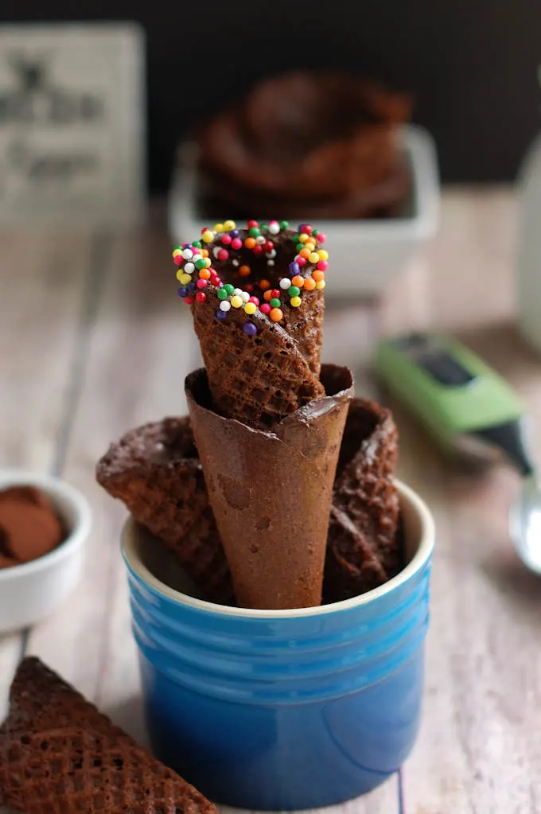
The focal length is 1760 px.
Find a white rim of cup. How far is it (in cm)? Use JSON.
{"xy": [295, 613], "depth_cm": 51.1}
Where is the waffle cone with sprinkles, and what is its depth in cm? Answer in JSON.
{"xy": [258, 315], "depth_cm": 48.4}
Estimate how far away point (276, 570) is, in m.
0.520
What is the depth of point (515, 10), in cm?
98.5
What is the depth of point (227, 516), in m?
0.512
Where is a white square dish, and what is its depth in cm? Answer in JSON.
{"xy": [351, 237], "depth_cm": 86.3}
